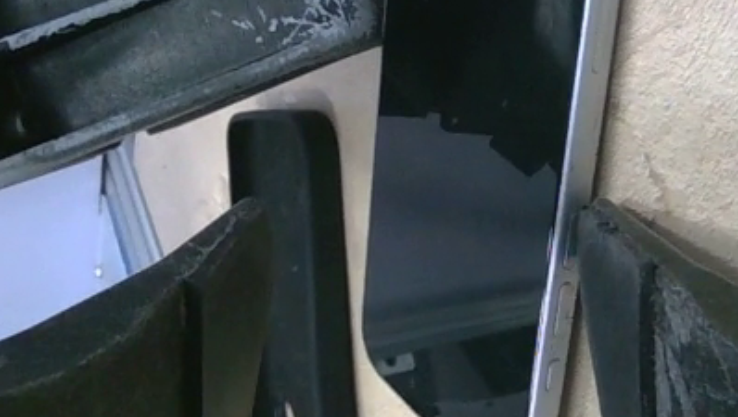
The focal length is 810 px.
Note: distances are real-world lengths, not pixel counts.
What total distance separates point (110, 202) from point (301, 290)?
36.8 cm

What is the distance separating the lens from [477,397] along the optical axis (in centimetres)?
17.8

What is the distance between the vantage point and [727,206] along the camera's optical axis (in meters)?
0.123

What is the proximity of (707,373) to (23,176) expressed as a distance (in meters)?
0.129

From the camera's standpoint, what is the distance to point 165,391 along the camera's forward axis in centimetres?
9.3

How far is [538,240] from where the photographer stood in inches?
6.01

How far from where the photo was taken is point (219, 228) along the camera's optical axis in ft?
0.422

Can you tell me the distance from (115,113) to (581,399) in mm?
109

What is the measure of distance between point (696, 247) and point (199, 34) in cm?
10.0

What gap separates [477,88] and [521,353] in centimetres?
5.4

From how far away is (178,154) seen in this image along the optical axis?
42.6cm

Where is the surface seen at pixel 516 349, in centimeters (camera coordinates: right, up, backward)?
(3.0, -2.8, -16.3)

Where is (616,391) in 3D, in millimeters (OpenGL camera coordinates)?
(36, -27, -118)

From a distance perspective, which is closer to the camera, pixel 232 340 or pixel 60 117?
pixel 232 340

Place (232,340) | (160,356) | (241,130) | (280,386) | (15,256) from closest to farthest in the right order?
(160,356)
(232,340)
(241,130)
(280,386)
(15,256)

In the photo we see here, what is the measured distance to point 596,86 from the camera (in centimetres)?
14.0

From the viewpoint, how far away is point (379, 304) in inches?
8.39

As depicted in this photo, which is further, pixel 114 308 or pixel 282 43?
pixel 282 43

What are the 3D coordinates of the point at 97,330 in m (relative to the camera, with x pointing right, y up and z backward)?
(-0.029, -0.013, -0.089)

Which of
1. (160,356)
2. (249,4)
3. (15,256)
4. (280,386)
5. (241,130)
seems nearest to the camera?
(160,356)

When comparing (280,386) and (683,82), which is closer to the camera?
(683,82)

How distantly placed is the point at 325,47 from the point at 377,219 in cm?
6.4

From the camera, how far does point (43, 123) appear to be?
0.164 m
